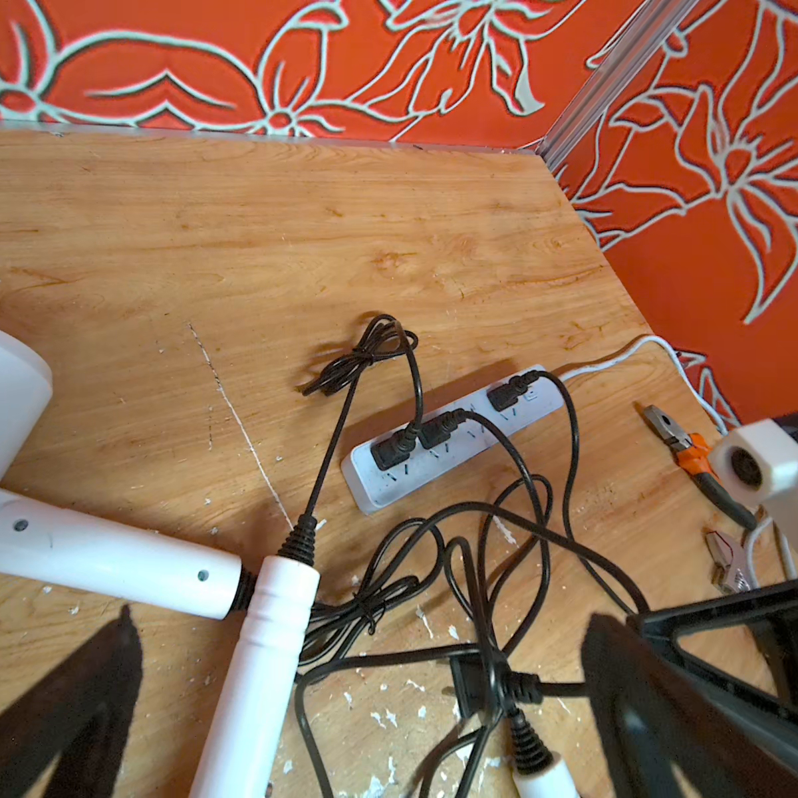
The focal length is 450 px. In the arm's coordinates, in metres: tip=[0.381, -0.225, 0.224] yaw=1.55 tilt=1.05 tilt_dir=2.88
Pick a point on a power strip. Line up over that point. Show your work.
Power strip: at (451, 443)
Spot straight below the gripper: (235, 657)
Gap right in the image ~ 0.151 m
Gap up in the image ~ 0.138 m
Image right, in the arm's axes = (cos(yaw), sin(yaw)) = (cos(1.55), sin(1.55)) = (0.021, 1.000)
Image up, in the arm's axes = (-sin(yaw), cos(yaw)) = (-1.000, 0.021)
Move = gap right * image right + gap up * image up = 0.151 * (0.021, 1.000) + 0.138 * (-1.000, 0.021) = (-0.135, 0.154) m
New position = tip + move = (0.381, -0.225) + (-0.135, 0.154) = (0.246, -0.071) m
Distance to move = sqrt((-0.135)**2 + 0.154**2) = 0.205 m
Already lined up (within 0.02 m)? 0.205 >= 0.02, so no
